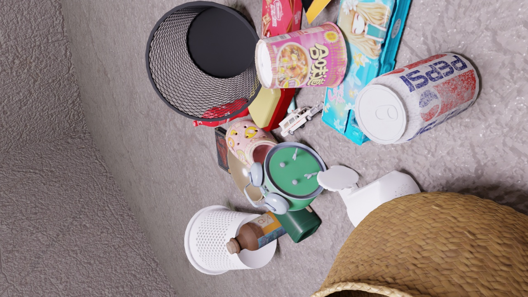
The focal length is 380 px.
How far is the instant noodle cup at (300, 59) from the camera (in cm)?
55.1
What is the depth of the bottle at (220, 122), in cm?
84.5
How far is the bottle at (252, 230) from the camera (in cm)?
89.8
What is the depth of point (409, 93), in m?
0.394
